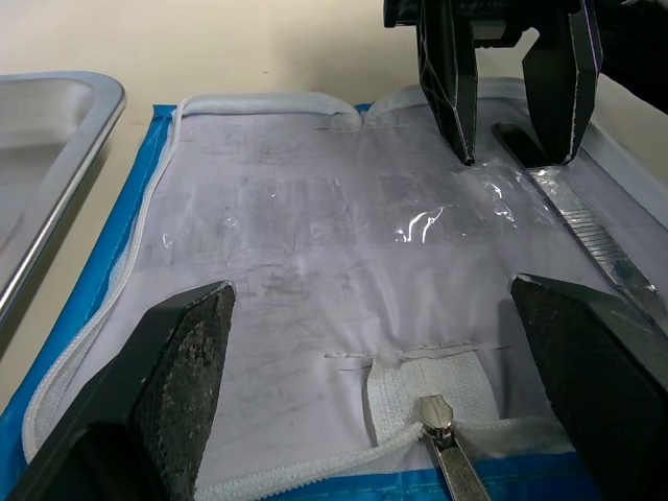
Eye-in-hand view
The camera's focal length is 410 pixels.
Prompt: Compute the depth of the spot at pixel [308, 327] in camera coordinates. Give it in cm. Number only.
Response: 10.6

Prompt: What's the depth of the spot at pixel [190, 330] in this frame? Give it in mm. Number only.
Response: 73

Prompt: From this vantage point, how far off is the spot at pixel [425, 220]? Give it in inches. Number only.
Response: 5.1

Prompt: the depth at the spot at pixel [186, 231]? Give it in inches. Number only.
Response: 5.2

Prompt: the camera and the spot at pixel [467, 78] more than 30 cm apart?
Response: No.

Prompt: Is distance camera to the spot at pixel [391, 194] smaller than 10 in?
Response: Yes.

